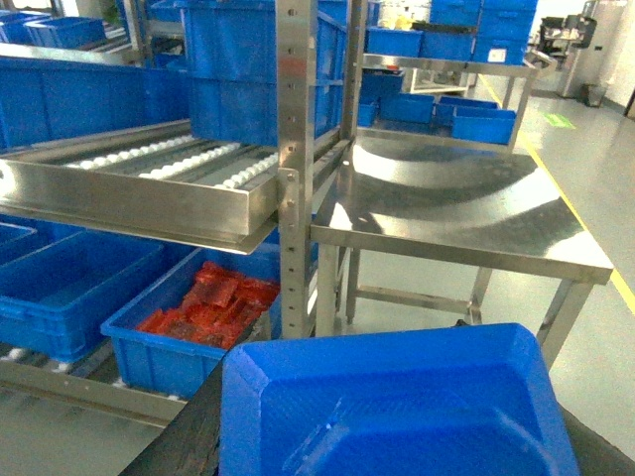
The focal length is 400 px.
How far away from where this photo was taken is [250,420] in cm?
6.8

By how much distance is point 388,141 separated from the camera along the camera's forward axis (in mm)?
1269

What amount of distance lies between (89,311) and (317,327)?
59.2 centimetres

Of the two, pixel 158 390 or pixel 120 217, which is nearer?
pixel 120 217

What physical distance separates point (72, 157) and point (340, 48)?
2.604ft

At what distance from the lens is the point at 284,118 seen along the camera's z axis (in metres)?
0.64

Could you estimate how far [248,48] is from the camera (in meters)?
0.96

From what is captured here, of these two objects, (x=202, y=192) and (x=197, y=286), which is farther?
(x=197, y=286)

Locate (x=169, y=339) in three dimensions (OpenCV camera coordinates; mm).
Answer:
(-341, 201, 873)

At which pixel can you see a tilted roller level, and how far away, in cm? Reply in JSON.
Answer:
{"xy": [180, 164], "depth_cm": 80.5}

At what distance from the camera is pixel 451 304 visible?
1.54m

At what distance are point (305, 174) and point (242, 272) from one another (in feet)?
2.24

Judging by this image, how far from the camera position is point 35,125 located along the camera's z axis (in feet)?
2.56

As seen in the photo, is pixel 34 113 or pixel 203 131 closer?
pixel 34 113

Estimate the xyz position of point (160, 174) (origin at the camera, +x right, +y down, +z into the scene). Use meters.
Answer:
(-0.304, -0.136, 0.735)

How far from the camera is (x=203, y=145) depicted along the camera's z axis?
1.16 metres

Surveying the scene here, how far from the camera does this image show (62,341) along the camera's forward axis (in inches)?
38.57

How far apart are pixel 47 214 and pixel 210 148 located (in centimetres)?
56.6
